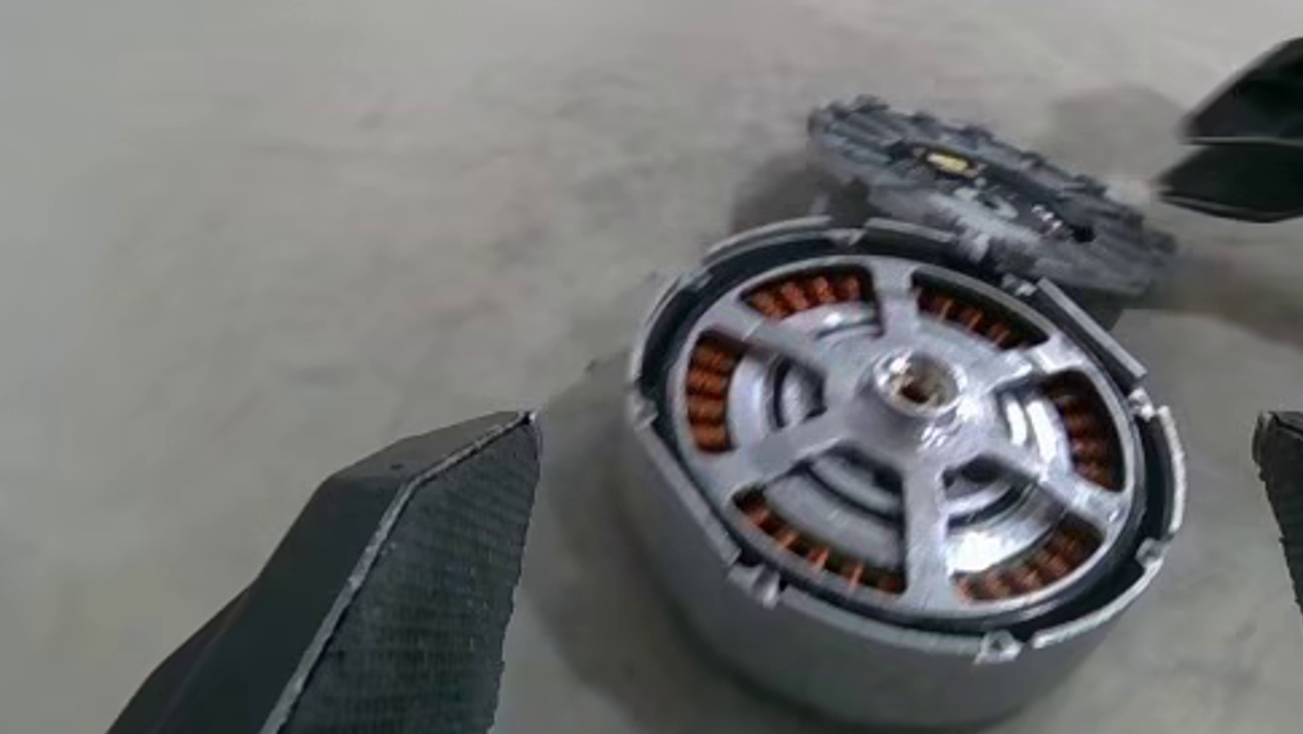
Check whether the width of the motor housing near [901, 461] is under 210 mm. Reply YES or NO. YES
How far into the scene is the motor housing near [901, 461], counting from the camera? Its depth is about 162 mm.
